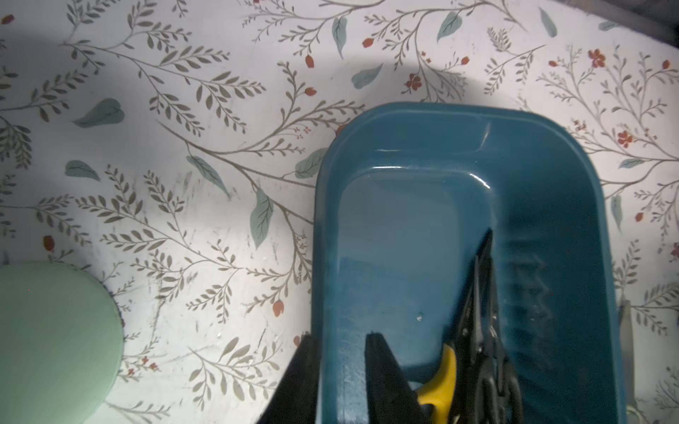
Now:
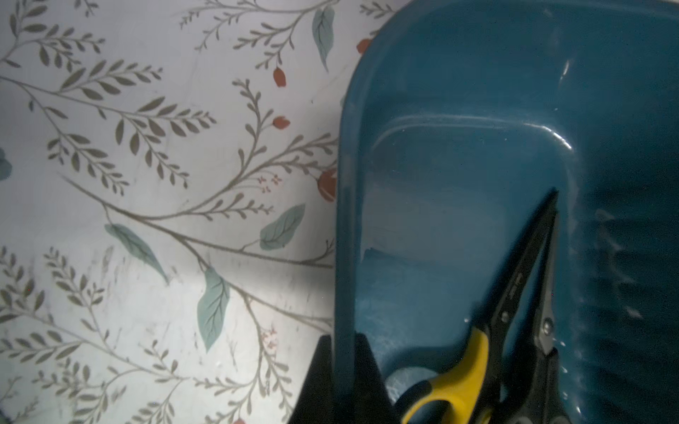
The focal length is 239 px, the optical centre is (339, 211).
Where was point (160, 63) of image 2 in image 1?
[228, 49]
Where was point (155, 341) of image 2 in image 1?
[219, 240]
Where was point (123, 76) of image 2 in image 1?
[203, 56]
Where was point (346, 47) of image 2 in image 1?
[355, 43]
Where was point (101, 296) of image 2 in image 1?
[182, 206]
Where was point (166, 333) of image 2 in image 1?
[227, 234]
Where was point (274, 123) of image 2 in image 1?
[305, 91]
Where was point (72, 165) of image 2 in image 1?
[165, 114]
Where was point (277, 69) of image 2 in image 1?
[308, 56]
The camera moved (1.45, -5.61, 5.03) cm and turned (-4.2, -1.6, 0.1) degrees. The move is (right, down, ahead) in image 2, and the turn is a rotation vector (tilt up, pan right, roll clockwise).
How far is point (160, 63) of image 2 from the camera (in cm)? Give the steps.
In image 1: (228, 49)
Lens distortion: small, but non-square pixels can throw off triangulation
Estimated depth ≈ 12.6 cm
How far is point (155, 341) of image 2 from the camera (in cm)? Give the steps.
In image 1: (219, 240)
Lens distortion: small, but non-square pixels can throw off triangulation
Estimated depth ≈ 12.3 cm
